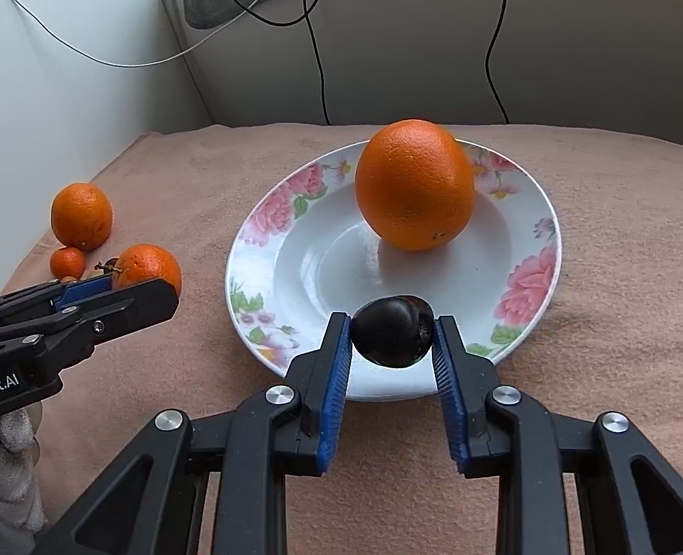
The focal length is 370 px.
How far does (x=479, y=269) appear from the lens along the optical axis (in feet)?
0.604

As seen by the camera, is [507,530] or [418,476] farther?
[418,476]

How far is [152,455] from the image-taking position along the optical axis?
0.207 feet

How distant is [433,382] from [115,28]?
23.60 inches

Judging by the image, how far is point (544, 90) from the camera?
0.332 m

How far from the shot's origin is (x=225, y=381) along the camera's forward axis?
0.630ft

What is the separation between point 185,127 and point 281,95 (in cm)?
19.9

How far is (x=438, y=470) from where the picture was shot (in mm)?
135

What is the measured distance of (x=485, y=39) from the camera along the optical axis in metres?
0.318

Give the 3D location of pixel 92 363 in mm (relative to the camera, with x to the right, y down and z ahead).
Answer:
(-189, 70, 227)

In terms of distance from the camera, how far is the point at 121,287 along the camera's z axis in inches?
5.24

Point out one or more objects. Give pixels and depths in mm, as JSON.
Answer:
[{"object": "dark plum", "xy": [393, 330], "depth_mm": 109}, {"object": "plate", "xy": [302, 274], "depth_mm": 216}]

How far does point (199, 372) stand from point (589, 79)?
46.0cm

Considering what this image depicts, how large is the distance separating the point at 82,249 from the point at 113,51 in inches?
12.27

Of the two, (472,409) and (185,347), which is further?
(185,347)

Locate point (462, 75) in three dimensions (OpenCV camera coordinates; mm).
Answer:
(137, -233, 362)

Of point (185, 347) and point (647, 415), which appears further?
point (185, 347)

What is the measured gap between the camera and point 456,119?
0.411 metres
